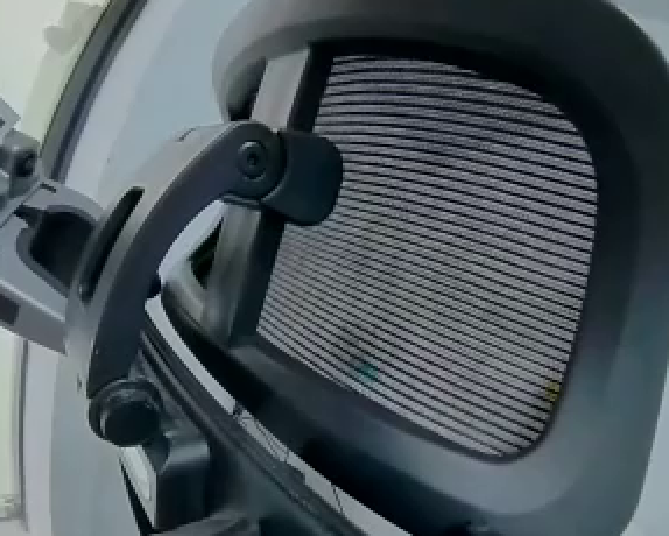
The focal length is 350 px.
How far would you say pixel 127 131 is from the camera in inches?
21.91

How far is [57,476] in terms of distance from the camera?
57.2 cm

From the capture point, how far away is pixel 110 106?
0.62 m

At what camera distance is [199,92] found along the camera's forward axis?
0.60m

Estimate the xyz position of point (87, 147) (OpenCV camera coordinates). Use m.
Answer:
(-0.489, -0.261, 0.646)

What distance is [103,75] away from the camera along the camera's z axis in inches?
26.75

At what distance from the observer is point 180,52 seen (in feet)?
1.87

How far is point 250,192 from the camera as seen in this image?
13.6 centimetres

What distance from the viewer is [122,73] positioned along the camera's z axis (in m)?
0.64

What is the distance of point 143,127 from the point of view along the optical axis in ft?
1.86
